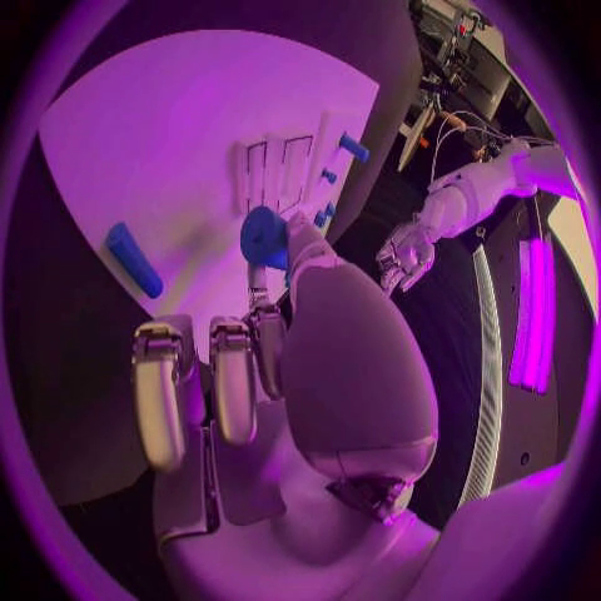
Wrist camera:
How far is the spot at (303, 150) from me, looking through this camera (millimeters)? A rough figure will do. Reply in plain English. 139 millimeters or so.
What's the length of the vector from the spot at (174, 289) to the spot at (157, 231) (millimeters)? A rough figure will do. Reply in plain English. Looks like 54 millimeters.
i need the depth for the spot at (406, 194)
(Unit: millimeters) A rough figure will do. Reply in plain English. 1398 millimeters or so.
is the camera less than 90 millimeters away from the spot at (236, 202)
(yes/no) No
